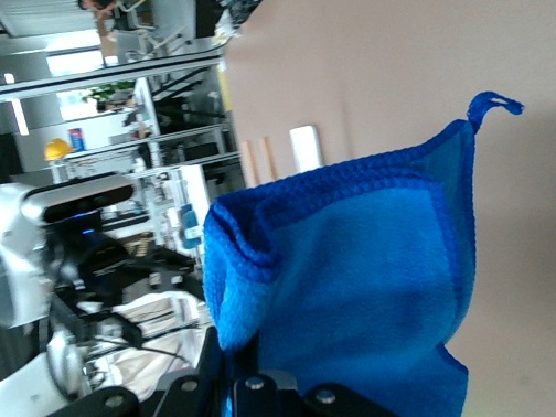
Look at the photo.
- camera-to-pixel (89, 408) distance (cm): 10.5
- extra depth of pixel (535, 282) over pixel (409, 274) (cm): 33.9
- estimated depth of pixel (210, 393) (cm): 11.7
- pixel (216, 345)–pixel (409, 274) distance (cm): 7.2
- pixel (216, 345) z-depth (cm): 14.3
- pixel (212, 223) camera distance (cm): 13.4
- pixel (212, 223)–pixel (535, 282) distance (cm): 48.2
